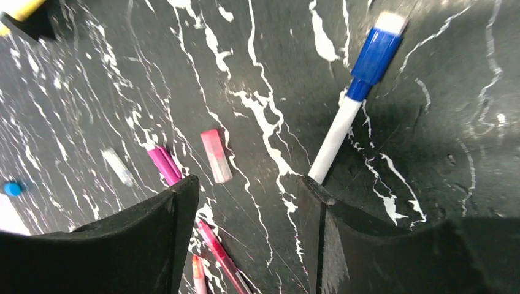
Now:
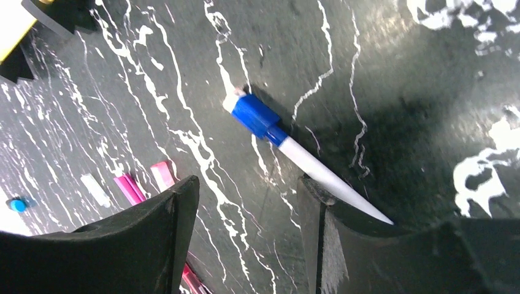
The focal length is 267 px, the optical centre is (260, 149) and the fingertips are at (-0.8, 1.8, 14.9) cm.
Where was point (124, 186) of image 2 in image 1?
[155, 161]
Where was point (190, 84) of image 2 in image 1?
[267, 36]
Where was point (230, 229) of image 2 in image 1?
[289, 205]
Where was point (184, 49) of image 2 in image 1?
out of view
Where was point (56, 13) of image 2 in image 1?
out of view
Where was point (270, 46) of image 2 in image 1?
out of view
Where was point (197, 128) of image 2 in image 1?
[267, 87]
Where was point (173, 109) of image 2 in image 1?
[237, 67]
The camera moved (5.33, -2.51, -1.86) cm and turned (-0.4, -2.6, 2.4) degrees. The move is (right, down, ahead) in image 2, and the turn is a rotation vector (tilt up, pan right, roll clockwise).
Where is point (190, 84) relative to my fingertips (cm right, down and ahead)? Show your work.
Same point in image 1: (267, 36)
Lens distortion: small
With the camera's turn undone = (267, 36) rotated by (0.4, 2.6, -2.4) degrees = (274, 33)
Parallax in x = 274 - 190 = 84 px
Pixels from centre = 274 - 260 = 14 px
Depth = (focal length * move right - pixels from centre * move ahead) / parallax = (267 * 5.33 - 14 * (-1.86)) / 84 = (1423.11 - (-26.04)) / 84 = 1449.15 / 84 = 17.3 cm
Right of the camera = (x - centre x) * depth / focal length = (190 - 260) * 17.3 / 267 = -4.5 cm
Down from the camera = (y - centre y) * depth / focal length = (84 - 149) * 17.3 / 267 = -4.2 cm
From the fingertips = (right, down, depth) - fingertips = (-4.5, -4.2, 17.3) - (-0.8, 1.8, 14.9) = (-3.7, -6.0, 2.4) cm
If I closed now, would that point be between the fingertips? no
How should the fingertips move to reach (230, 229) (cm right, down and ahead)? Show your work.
Same point in image 1: (289, 205)
Lens distortion: small
With the camera's turn undone = (289, 205) rotated by (0.4, 2.6, -2.4) degrees = (304, 202)
Parallax in x = 304 - 230 = 74 px
Pixels from centre = 304 - 260 = 44 px
Depth = (focal length * move right - pixels from centre * move ahead) / parallax = (267 * 5.33 - 44 * (-1.86)) / 74 = (1423.11 - (-81.84)) / 74 = 1504.95 / 74 = 20.3 cm
Right of the camera = (x - centre x) * depth / focal length = (230 - 260) * 20.3 / 267 = -2.3 cm
Down from the camera = (y - centre y) * depth / focal length = (229 - 149) * 20.3 / 267 = 6.1 cm
From the fingertips = (right, down, depth) - fingertips = (-2.3, 6.1, 20.3) - (-0.8, 1.8, 14.9) = (-1.5, 4.3, 5.4) cm
If I closed now, would that point be between the fingertips? no
